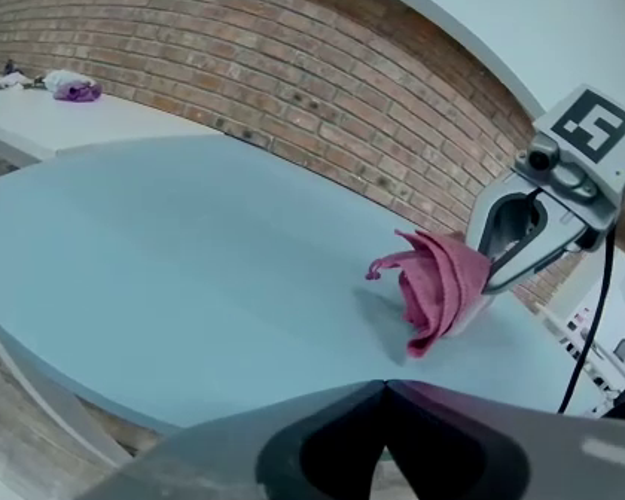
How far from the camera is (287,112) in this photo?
68.7cm

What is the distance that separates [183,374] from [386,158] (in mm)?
781

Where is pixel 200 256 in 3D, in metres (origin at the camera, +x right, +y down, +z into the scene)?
(-0.098, 0.005, 0.197)

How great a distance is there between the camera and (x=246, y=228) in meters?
0.270

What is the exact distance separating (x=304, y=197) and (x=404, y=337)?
0.355 metres

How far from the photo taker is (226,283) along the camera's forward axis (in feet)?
0.602

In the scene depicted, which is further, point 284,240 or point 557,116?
point 284,240

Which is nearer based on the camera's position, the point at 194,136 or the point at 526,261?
the point at 526,261

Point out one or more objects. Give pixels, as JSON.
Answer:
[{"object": "brick wall", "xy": [267, 58]}, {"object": "white desk", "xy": [43, 116]}]

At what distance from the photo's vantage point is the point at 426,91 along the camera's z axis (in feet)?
1.954

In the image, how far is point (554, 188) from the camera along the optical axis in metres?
0.115

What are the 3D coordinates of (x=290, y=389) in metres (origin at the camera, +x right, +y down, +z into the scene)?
(-0.016, 0.083, 0.124)

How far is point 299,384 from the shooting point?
0.129m

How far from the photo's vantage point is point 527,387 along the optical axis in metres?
0.178

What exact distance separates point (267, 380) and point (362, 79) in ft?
2.641

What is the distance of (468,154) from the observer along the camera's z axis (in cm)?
65.7

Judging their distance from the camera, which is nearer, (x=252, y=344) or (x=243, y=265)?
(x=252, y=344)

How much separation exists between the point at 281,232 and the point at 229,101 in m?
0.648
